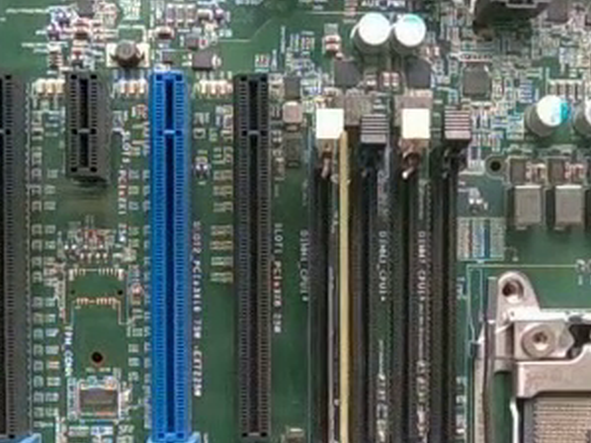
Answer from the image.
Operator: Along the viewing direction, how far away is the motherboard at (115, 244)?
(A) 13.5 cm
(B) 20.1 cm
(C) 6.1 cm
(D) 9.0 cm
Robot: (B) 20.1 cm
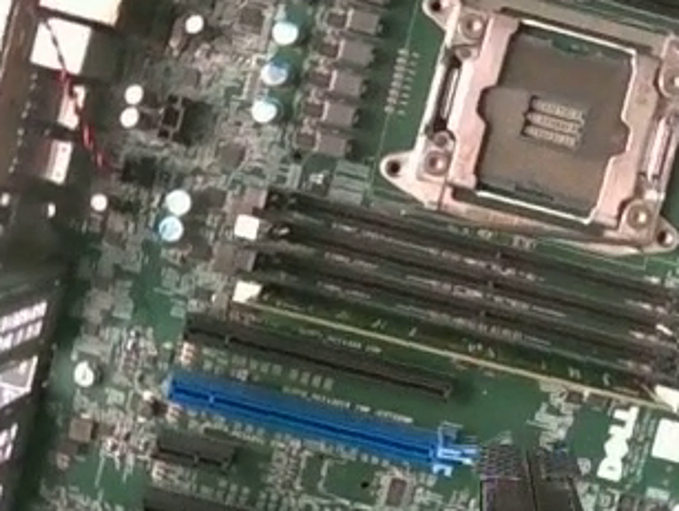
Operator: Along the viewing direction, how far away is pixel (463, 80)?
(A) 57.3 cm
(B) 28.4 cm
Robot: (B) 28.4 cm
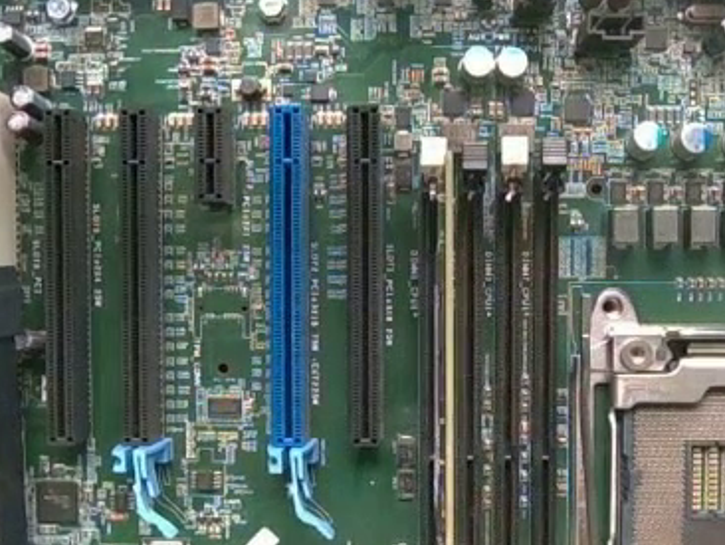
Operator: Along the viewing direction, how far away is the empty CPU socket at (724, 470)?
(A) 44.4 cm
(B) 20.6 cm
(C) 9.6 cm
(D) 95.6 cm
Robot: (B) 20.6 cm
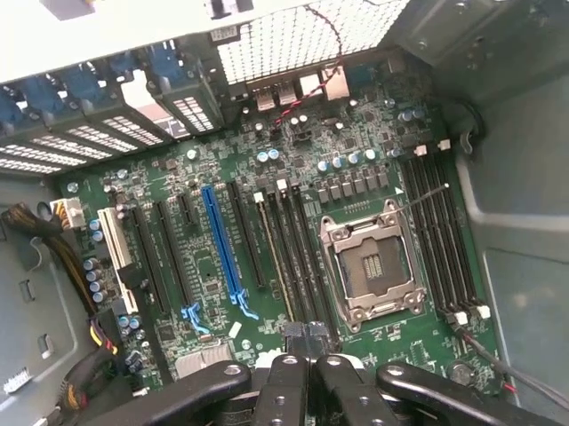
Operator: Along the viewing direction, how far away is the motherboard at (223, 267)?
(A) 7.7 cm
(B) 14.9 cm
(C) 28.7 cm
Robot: (C) 28.7 cm
